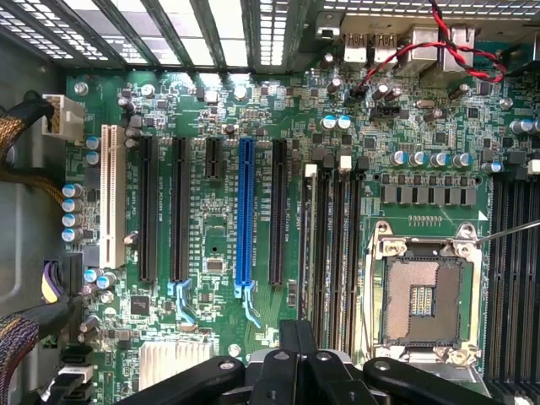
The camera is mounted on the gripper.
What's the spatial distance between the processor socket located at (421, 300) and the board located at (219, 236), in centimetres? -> 13.9cm
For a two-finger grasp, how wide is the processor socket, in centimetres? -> 7.8cm
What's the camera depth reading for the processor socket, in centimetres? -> 21.7cm
